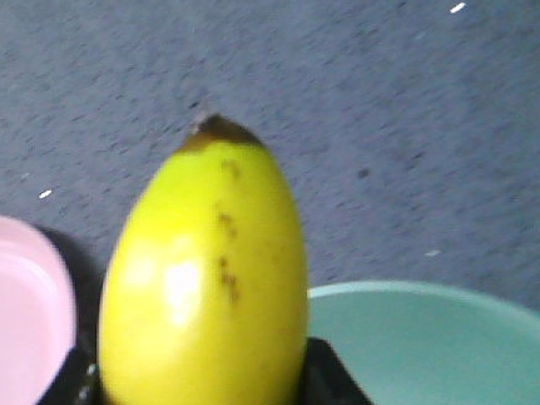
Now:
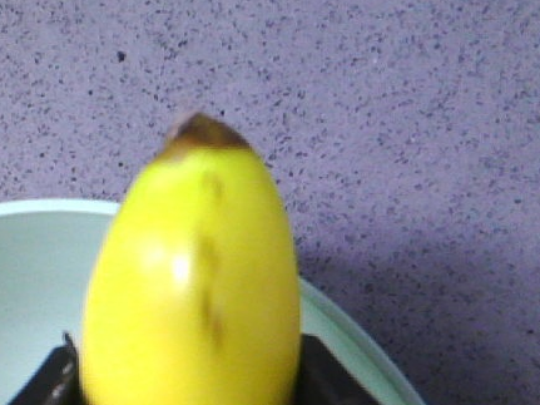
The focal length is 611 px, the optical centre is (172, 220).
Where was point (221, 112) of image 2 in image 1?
[460, 210]
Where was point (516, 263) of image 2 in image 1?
out of view
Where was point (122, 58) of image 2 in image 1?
[363, 175]
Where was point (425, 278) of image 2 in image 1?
out of view
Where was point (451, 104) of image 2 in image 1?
out of view
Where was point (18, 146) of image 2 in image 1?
hidden
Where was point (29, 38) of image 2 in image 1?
[283, 168]
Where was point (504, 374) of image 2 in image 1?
out of view
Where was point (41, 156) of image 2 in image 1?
hidden
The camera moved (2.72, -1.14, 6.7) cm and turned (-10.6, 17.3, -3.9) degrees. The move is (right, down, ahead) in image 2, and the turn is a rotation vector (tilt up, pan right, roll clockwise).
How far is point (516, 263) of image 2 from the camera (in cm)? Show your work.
Match in image 1: out of view, so can't triangulate
Depth by eye ≈ 23.2 cm
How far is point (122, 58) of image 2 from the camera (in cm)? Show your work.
Match in image 1: (363, 175)
Lens distortion: small
Without the rotation = (363, 175) rotated by (10.6, -17.3, 3.9) degrees = (181, 69)
Parallax in x = 181 − 122 = 59 px
Pixels from centre = 181 − 172 = 9 px
Depth = (focal length × move right − pixels from centre × move ahead) / parallax = (611 × 2.72 − 9 × 6.7) / 59 = (1661.92 − 60.3) / 59 = 1601.62 / 59 = 27.1 cm
